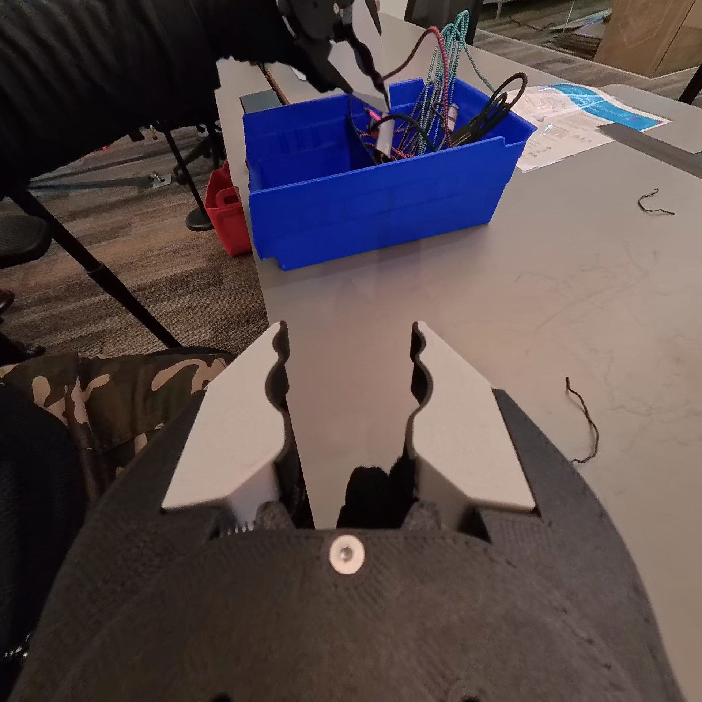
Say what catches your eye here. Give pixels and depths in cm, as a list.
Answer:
- hub (384, 138): 36.4 cm
- blue bin (380, 212): 31.4 cm
- bare grey table (532, 304): 29.4 cm
- red container (224, 212): 130.9 cm

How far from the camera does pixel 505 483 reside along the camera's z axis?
65 mm

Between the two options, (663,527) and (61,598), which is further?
(663,527)

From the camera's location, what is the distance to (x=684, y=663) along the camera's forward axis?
152 millimetres

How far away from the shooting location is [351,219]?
31.2 cm

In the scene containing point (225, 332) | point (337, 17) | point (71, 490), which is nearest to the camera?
point (71, 490)

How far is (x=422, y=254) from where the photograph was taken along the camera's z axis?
35.1 cm

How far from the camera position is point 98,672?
3.8cm

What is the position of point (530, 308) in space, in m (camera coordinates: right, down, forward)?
(0.177, -0.042, 0.290)

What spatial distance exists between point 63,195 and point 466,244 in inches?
118.37

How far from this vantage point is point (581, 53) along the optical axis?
8.677ft

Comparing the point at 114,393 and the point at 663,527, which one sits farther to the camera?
the point at 114,393

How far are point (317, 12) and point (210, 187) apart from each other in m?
1.45

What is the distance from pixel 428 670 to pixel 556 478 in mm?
47

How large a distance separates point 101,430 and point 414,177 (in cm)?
37.1

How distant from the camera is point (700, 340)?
0.830ft

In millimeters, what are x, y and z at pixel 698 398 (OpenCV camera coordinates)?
(267, 36, 226)

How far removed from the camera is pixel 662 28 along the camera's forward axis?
204.5cm
